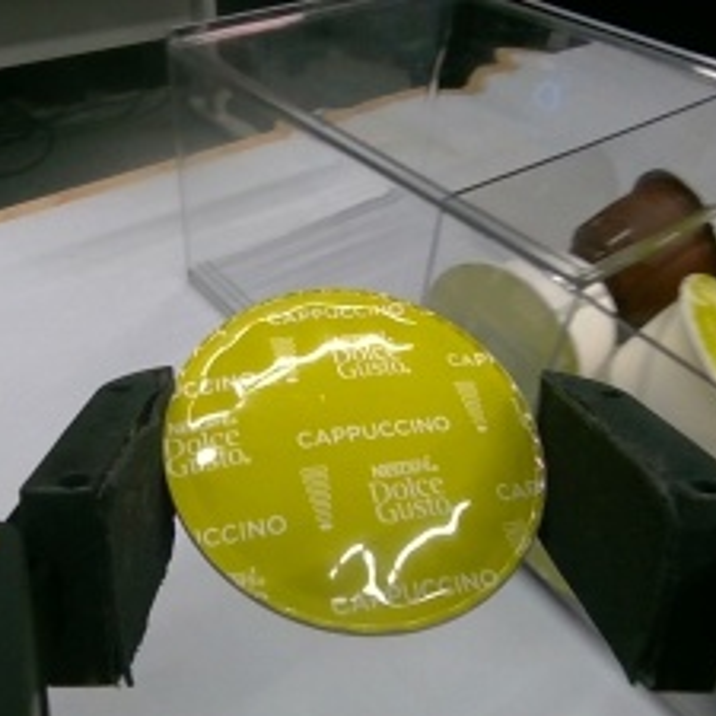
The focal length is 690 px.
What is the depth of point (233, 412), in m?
0.10
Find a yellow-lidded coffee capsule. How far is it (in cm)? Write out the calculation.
Pixel: (354, 466)
Endpoints: (167, 461), (539, 461)
Span in the image = 539 − 167 = 372 px
Actual span ≈ 5.1 cm
Depth = focal length × actual span / span in the image = 690 × 5.1 / 372 = 9.5 cm
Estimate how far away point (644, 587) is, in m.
0.07
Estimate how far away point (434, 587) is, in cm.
8.8
